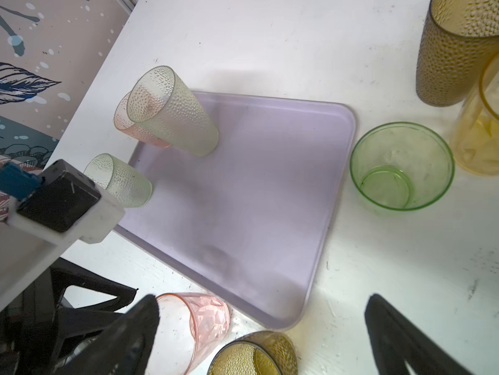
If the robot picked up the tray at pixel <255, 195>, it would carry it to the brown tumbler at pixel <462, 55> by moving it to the right in the frame.
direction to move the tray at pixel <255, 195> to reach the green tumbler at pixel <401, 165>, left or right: right
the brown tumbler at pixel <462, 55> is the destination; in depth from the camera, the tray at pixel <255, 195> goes closer
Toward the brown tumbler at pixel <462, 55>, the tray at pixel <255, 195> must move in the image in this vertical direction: up.
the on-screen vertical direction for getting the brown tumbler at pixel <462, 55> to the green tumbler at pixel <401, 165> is down
